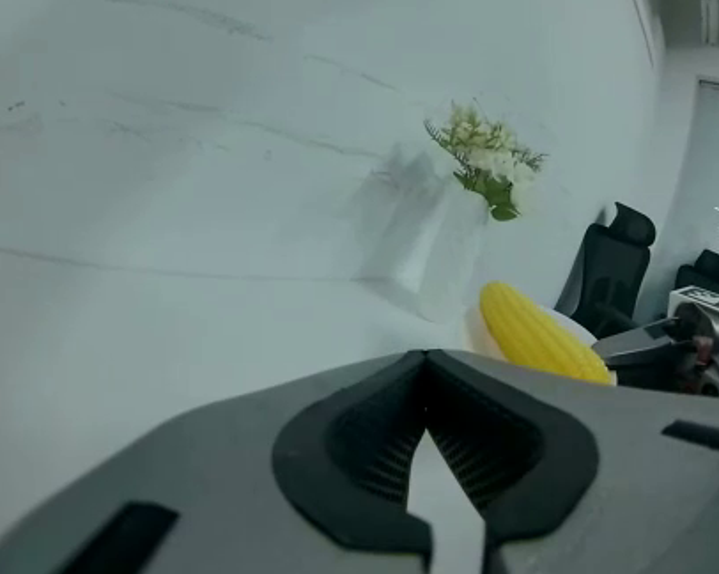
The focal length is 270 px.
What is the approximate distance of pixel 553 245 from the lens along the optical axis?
2.603 ft

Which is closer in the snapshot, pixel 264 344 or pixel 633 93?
pixel 264 344

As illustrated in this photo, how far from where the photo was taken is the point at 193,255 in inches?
13.46

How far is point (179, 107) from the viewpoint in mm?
241

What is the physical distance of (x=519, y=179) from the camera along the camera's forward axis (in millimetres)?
290

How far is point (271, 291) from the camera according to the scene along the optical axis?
379 mm

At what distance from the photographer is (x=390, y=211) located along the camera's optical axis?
17.11 inches

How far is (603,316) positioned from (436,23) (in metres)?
1.157

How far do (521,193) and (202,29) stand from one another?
1.452 feet

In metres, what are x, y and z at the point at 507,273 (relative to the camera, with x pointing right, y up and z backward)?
(0.426, 0.025, -0.705)

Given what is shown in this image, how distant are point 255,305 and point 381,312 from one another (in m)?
0.173

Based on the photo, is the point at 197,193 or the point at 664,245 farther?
the point at 664,245

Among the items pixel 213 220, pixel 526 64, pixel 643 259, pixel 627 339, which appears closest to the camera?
pixel 627 339

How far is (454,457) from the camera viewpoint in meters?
0.098

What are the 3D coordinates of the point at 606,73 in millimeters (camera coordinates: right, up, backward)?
(857, 726, -489)

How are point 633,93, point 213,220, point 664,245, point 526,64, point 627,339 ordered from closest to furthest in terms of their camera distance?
point 627,339 < point 213,220 < point 526,64 < point 633,93 < point 664,245

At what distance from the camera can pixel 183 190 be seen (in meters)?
0.294

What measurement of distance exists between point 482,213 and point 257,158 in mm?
308

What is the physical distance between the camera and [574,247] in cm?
91.8

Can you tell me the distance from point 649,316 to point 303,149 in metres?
2.277

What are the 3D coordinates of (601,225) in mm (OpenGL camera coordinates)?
(1112, 233, -907)

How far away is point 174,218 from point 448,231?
1.192ft

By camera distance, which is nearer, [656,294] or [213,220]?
[213,220]
